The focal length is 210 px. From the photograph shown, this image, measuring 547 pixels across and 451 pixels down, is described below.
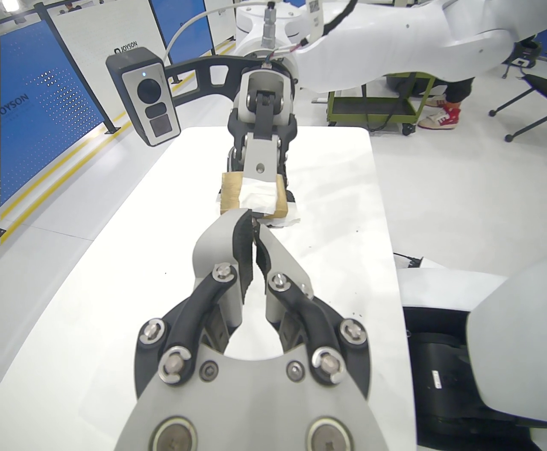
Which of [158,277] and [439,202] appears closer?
[158,277]

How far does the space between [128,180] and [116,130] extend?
3.172 ft

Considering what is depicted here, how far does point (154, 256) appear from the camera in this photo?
39.1 cm

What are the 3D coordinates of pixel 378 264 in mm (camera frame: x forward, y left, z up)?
(334, -199, -61)

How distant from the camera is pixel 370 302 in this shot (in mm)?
300

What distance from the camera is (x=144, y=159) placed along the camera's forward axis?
1797mm

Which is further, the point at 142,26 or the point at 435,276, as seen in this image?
the point at 142,26

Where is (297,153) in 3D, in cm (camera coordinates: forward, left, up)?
(54.0, -10.2, 19.7)

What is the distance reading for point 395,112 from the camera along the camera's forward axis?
147.8 centimetres

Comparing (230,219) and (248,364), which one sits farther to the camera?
(230,219)

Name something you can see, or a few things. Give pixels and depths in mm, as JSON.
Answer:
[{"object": "table", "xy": [333, 179], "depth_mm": 466}]

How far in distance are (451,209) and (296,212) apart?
1.443 m

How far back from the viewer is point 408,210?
1.129 m

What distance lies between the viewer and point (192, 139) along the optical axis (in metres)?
0.642

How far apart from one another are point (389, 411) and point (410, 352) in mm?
442

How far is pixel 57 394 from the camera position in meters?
0.259

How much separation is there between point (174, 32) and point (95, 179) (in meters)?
2.555

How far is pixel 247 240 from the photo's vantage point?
104mm
